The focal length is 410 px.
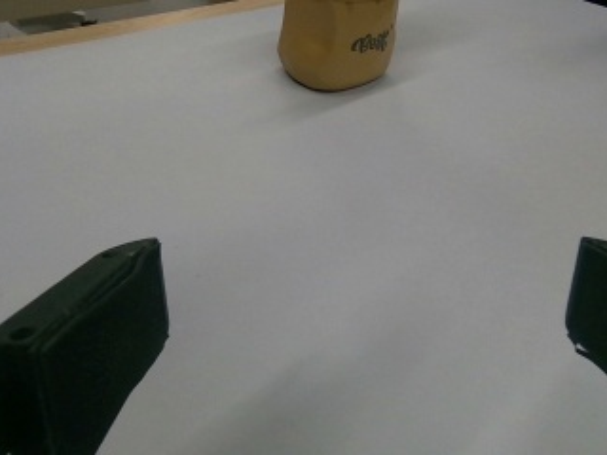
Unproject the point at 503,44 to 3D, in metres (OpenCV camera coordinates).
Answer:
(0.189, -0.173, 0.378)

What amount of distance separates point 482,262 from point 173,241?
0.456 ft

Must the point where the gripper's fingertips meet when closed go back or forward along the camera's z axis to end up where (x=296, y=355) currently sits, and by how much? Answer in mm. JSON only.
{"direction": "forward", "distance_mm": 35}

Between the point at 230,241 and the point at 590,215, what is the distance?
0.185 metres

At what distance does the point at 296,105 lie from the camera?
278 mm

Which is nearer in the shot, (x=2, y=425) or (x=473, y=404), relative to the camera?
(x=2, y=425)

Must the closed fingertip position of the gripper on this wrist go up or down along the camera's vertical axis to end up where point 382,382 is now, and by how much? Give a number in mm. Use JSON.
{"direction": "down", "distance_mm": 46}

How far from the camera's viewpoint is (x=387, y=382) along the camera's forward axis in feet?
0.463

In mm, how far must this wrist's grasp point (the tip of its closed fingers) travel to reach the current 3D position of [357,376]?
53

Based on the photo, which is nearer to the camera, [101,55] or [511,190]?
[511,190]

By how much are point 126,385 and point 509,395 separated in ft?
0.408

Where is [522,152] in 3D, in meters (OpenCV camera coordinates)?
(0.136, -0.046, 0.248)

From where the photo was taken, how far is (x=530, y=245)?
191 millimetres

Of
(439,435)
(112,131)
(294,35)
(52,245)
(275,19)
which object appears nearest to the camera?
(439,435)

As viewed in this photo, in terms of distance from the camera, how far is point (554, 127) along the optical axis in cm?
27.1

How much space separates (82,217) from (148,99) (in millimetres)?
113

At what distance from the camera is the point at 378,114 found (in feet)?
0.899

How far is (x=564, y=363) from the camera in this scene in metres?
0.147

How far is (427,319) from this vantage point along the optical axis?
16.0 cm

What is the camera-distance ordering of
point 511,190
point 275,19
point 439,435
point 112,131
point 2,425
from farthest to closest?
point 275,19
point 112,131
point 511,190
point 439,435
point 2,425

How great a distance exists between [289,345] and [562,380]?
0.325 feet

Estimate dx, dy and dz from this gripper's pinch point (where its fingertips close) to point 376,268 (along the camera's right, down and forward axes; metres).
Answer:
(0.017, 0.010, 0.065)

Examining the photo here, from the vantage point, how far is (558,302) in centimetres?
16.7

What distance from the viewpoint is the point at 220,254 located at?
181 mm

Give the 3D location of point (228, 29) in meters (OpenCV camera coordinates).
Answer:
(-0.067, -0.179, 0.373)

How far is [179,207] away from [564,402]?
17.7cm

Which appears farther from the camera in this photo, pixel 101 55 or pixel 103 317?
pixel 101 55
